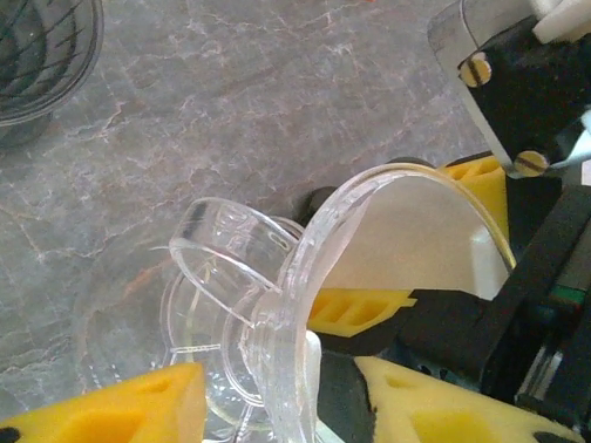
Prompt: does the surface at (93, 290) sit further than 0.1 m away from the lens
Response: Yes.

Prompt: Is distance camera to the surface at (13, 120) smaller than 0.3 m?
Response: Yes.

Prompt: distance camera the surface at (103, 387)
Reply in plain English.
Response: The camera sees the surface at (103, 387) at a depth of 0.249 m.

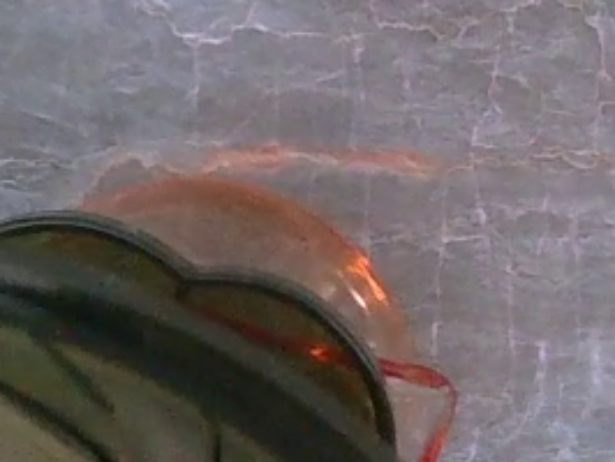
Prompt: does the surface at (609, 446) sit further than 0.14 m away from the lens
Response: Yes.

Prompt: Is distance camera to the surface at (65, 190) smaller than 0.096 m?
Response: No.

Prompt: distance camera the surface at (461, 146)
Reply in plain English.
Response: The camera sees the surface at (461, 146) at a depth of 0.218 m.

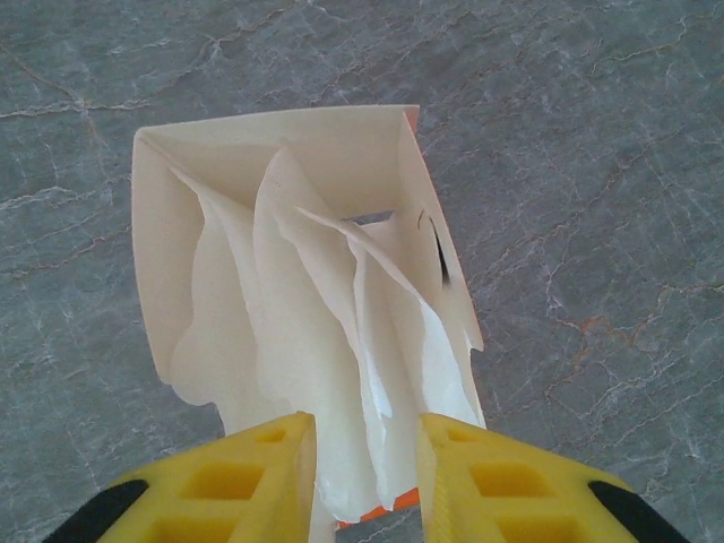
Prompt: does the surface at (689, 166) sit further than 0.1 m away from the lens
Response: Yes.

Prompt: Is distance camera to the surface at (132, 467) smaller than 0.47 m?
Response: Yes.

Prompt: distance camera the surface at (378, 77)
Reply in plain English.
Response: The camera sees the surface at (378, 77) at a depth of 0.226 m.

